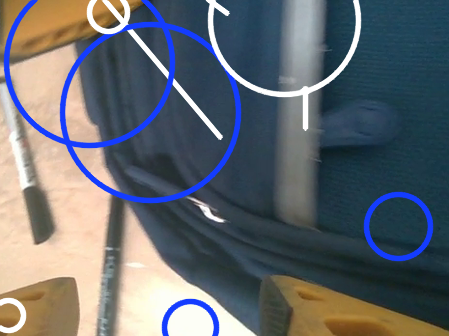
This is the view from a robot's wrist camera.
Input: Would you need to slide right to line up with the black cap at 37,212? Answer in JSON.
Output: {"estimate": false}
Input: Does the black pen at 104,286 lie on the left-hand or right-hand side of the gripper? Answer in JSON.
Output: {"estimate": "left"}
